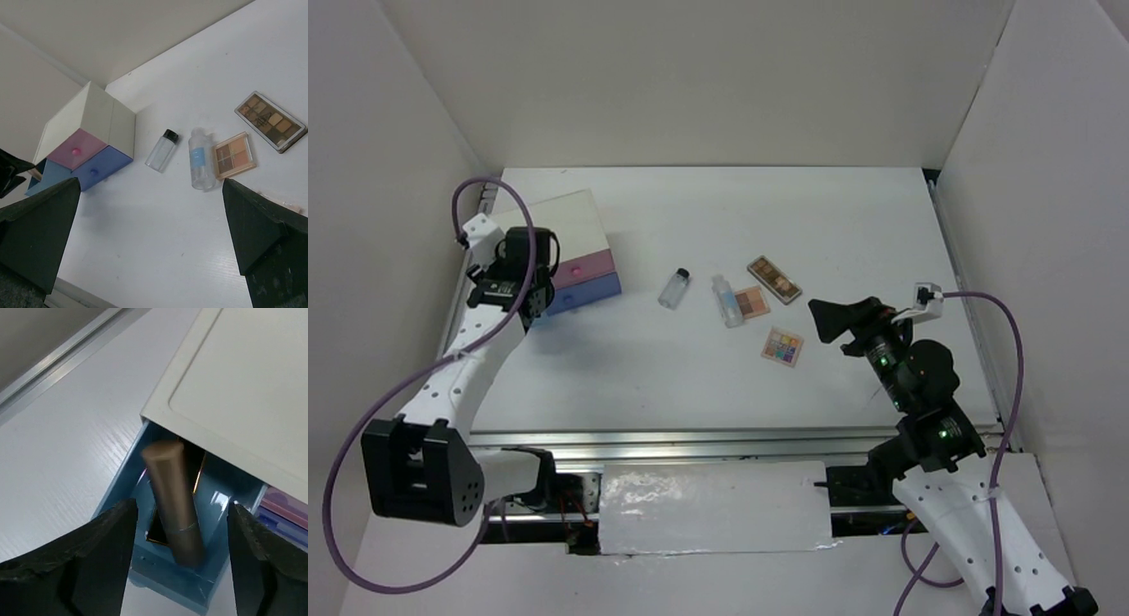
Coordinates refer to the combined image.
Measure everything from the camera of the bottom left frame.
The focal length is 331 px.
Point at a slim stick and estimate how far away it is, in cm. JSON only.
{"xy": [173, 498], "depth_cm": 17.8}
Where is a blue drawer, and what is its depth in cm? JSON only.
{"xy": [176, 591], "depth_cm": 17.1}
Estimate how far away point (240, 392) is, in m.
0.173
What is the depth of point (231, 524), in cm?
13.1
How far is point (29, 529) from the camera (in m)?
0.311
